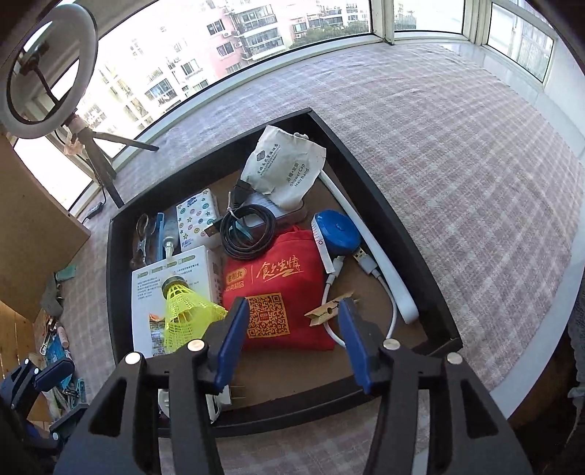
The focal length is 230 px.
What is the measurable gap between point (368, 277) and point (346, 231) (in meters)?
0.051

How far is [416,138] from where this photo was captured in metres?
0.271

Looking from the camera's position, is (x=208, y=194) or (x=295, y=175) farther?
(x=208, y=194)

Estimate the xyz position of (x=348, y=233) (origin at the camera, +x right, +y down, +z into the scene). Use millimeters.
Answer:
(53, -10, 210)

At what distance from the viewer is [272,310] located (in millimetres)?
177

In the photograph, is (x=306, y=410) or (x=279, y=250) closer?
(x=306, y=410)

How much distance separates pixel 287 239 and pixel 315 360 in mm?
118

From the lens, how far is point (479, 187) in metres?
0.223

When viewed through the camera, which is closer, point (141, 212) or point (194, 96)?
point (141, 212)

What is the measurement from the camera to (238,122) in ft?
1.181

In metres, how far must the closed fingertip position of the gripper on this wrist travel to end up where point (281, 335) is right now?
0.058

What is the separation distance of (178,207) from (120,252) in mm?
129

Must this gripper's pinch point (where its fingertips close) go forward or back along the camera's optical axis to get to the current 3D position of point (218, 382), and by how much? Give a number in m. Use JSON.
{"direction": "back", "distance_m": 0.067}

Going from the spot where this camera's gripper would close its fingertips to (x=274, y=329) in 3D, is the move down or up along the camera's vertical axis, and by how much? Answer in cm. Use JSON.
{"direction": "down", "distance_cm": 3.2}

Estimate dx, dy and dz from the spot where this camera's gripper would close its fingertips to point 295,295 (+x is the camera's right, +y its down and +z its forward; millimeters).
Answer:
(1, 5, 50)

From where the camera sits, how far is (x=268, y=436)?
0.553 ft

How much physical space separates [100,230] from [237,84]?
448 millimetres

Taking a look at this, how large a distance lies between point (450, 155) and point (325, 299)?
0.276 m

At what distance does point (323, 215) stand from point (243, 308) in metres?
0.137

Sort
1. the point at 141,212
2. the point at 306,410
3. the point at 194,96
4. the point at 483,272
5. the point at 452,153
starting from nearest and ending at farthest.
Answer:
1. the point at 306,410
2. the point at 483,272
3. the point at 452,153
4. the point at 141,212
5. the point at 194,96

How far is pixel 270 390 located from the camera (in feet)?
0.618

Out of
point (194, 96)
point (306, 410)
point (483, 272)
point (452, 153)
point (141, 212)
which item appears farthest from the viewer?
point (194, 96)

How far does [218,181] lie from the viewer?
305 mm

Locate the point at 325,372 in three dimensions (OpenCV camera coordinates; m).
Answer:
(0.031, 0.122, 0.187)

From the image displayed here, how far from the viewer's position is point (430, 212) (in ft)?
0.744

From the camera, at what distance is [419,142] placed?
0.879 ft

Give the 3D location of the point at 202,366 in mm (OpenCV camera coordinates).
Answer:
(-33, 44, 67)
